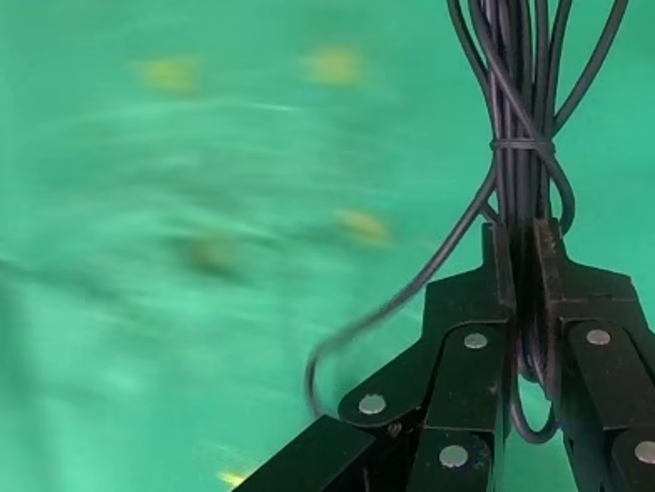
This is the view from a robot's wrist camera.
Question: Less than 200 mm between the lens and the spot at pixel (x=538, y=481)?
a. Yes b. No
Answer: b.

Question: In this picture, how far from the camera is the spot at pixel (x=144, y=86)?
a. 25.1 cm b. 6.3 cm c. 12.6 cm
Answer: a.

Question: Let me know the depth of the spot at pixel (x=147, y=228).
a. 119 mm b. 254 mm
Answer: b.

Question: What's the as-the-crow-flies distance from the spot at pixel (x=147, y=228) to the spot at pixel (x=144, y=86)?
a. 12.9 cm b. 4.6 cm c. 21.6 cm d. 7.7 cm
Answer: b.

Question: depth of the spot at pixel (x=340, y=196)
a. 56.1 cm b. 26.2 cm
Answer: b.

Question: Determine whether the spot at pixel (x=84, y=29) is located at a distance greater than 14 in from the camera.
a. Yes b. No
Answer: b.

